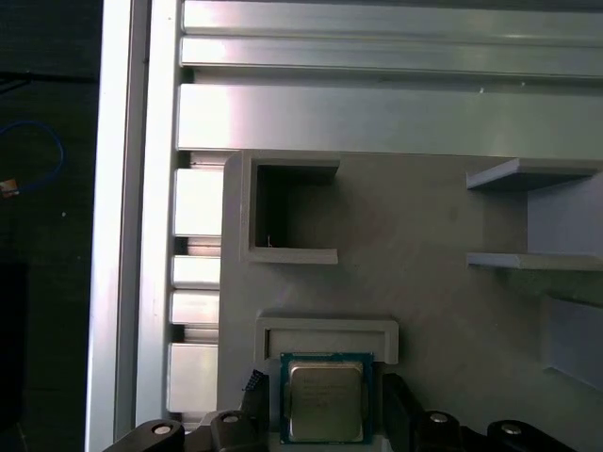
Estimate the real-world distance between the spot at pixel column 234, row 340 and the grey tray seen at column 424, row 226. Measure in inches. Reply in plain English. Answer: Straight-line distance, the spot at pixel column 234, row 340 to the grey tray seen at column 424, row 226: 3.8 inches.
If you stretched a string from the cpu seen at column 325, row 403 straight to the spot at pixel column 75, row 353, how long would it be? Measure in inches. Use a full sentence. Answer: The straight-line distance between the cpu seen at column 325, row 403 and the spot at pixel column 75, row 353 is 43.4 inches.
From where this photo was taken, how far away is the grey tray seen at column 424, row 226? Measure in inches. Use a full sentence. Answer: The depth of the grey tray seen at column 424, row 226 is 6.4 inches.
